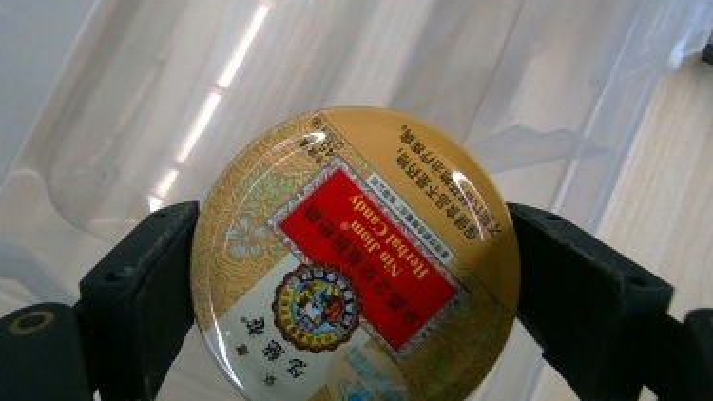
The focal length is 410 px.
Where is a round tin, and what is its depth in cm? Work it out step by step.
Position in the image: (354, 267)
Endpoints: (192, 267), (518, 267)
Size in the image = 518 − 192 = 326 px
Real size ≈ 6.6 cm
Depth = focal length × real size ÷ size in the image = 410 × 6.6 ÷ 326 = 8.3 cm
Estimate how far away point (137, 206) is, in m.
0.196
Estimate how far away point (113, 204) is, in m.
0.195
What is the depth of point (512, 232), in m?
0.084
